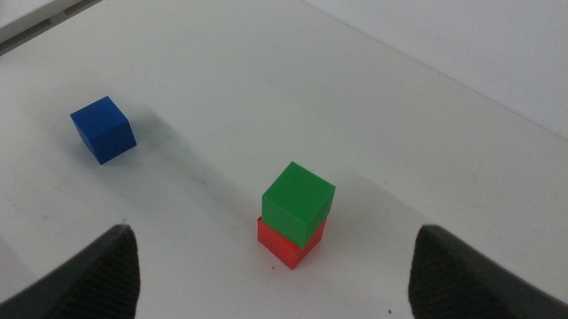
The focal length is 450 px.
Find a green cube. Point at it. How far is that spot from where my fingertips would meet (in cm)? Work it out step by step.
Where the fingertips would meet: at (275, 259), depth ≈ 11.9 cm
Green cube: at (297, 196), depth ≈ 40.3 cm
Ahead = object depth - fingertip depth = 40.3 - 11.9 = 28.4 cm
Right of the fingertips ≈ 3.6 cm
Down from the fingertips ≈ 2.0 cm
Total distance = √(ahead² + right² + down²) = √(28.4² + 3.6² + 2.0²) = 28.7 cm
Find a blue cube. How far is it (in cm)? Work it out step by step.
Position in the image: (99, 120)
Opposite edges: (92, 104), (117, 155)
Size in pixels = √((117 - 92)² + (155 - 104)²) = 57 px
Real size ≈ 6.7 cm
Distance from the camera = focal length × real size / size in pixels = 450 × 6.7 / 57 = 52.9 cm
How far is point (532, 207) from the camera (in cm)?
51.4
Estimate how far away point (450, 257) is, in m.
0.10
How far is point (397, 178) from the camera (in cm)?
53.5
